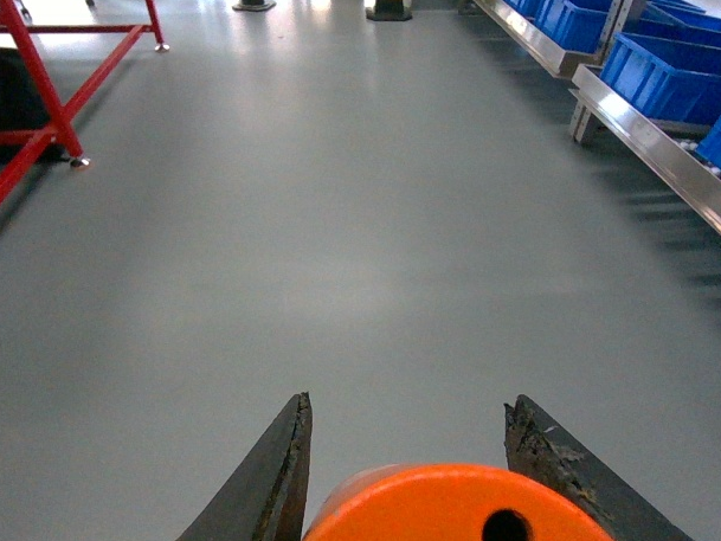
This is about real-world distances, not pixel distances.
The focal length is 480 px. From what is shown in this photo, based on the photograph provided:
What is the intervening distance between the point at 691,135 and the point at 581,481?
1892 mm

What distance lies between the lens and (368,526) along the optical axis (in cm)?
6.3

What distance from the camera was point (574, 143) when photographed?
2161 mm

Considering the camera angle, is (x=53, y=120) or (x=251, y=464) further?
(x=53, y=120)

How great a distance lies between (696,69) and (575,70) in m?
0.426

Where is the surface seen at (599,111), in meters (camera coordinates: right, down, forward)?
(0.869, -0.577, 1.721)

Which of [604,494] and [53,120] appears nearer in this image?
[604,494]

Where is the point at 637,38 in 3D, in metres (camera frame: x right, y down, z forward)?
(0.990, -0.831, 1.697)

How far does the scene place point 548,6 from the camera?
2.121m

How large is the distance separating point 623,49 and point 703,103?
32.4 cm

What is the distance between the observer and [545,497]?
73mm

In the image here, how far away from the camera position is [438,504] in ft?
0.202

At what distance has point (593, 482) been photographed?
0.067m

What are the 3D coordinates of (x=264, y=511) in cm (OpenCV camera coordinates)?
(-1.3, 3.4, 6.5)

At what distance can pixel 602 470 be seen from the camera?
0.231 ft

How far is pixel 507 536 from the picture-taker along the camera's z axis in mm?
65

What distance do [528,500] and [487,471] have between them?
0.013 meters

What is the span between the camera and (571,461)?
0.071 metres

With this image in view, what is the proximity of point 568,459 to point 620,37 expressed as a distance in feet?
6.526

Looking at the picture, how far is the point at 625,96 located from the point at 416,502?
1920 mm

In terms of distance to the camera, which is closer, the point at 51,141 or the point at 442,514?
the point at 442,514
